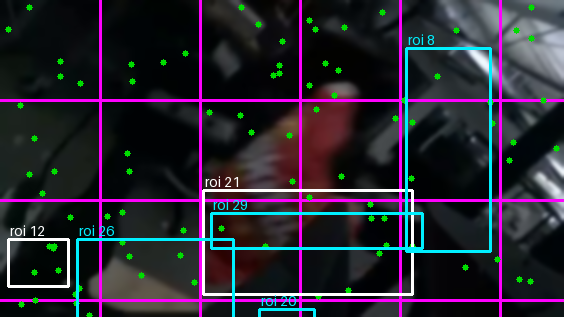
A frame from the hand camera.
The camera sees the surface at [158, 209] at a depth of 2.74 m.
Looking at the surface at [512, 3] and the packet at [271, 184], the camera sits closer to the packet at [271, 184].
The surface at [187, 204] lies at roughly 2.99 m from the camera.
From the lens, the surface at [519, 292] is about 0.06 m away.
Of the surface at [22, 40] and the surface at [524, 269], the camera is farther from the surface at [22, 40].
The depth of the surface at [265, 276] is 0.07 m.
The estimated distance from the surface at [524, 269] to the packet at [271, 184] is 0.11 m.
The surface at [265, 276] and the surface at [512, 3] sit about 4.90 m from each other.
